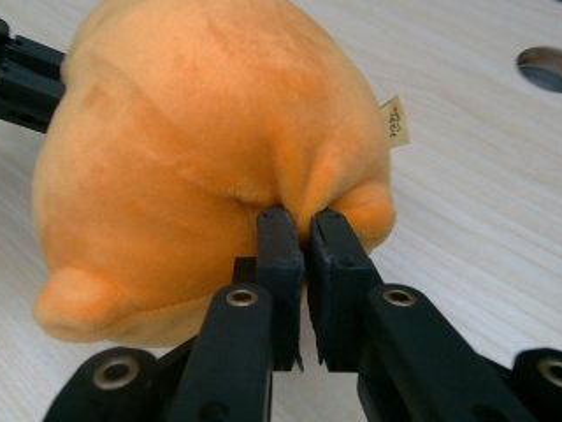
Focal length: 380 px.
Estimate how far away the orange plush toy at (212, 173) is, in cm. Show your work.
Physical span ≈ 10.3 cm
Endpoints: (36, 173), (389, 173)
Apparent span = 389 - 36 = 353 px
Depth = focal length * physical span / apparent span = 380 * 10.3 / 353 = 11.1 cm
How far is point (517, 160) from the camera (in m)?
0.231
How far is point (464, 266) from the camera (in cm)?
19.8
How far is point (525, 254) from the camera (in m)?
0.201
